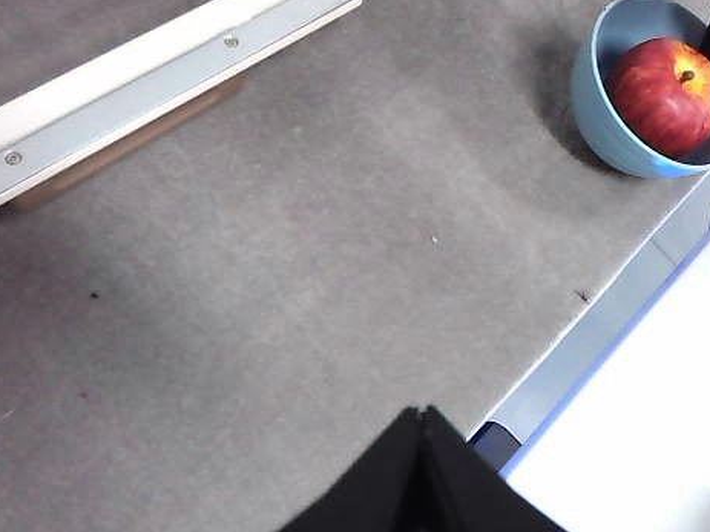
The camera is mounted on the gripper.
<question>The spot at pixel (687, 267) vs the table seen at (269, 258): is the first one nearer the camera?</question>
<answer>No.</answer>
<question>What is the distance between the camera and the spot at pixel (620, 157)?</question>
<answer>42.8 cm.</answer>
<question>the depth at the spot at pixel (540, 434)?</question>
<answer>37.7 cm.</answer>
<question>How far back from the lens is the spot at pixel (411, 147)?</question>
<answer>42.5 cm.</answer>
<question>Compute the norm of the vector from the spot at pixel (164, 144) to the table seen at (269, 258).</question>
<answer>8.4 cm.</answer>
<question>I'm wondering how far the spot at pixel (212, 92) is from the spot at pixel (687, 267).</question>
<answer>31.4 cm.</answer>
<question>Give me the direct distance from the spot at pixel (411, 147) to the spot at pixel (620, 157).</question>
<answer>13.2 cm.</answer>
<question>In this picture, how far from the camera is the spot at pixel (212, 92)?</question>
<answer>40.9 cm.</answer>
